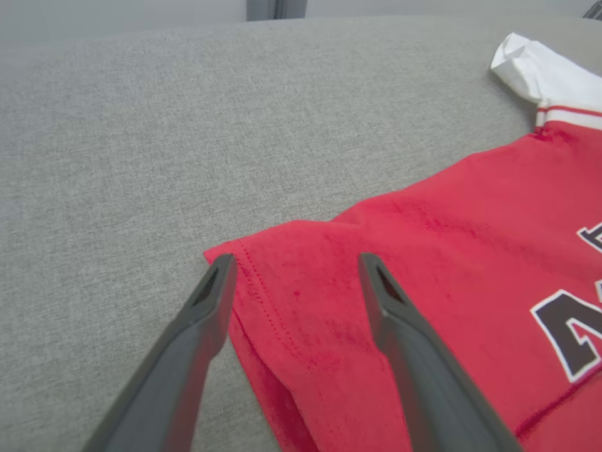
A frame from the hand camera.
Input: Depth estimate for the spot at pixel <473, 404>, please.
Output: Approx. 5.5 centimetres.
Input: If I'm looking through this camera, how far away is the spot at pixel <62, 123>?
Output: Approx. 18.1 centimetres.
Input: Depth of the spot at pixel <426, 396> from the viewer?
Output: Approx. 6.0 centimetres.
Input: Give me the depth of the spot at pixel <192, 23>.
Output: Approx. 53.2 centimetres.
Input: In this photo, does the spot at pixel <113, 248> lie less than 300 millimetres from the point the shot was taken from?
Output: Yes.
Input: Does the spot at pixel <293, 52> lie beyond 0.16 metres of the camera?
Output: Yes.
